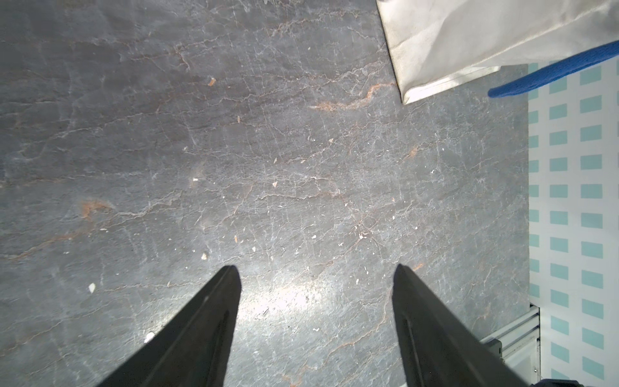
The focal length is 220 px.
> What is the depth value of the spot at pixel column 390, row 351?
0.312 m
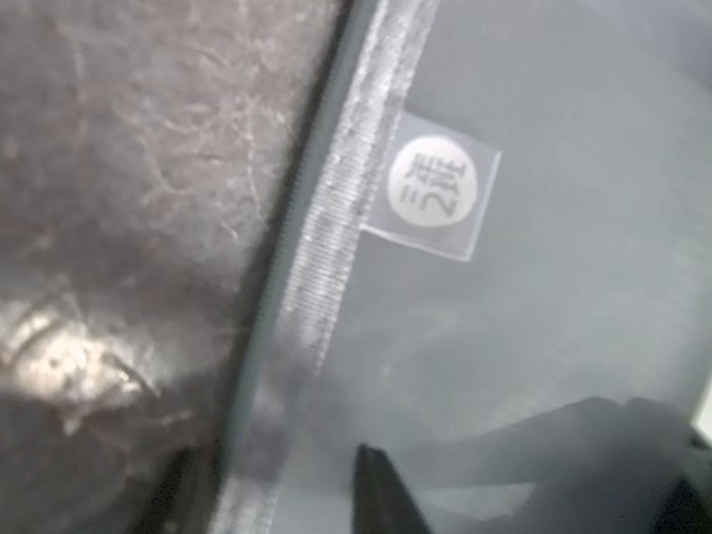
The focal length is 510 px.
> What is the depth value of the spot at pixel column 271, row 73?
0.079 m
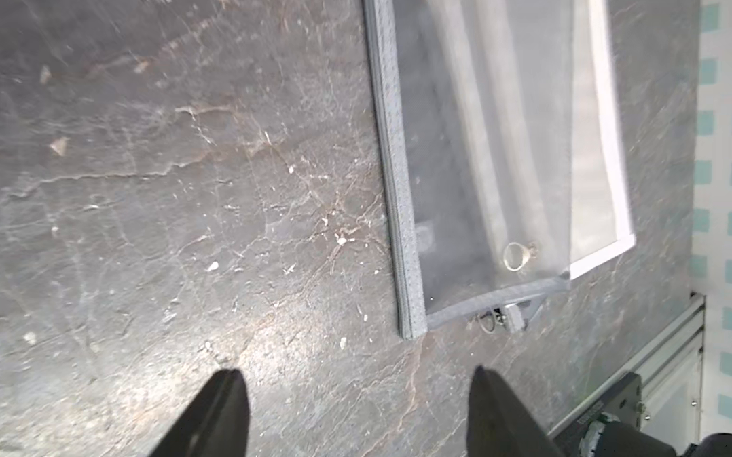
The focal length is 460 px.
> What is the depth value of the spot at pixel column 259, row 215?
0.219 m
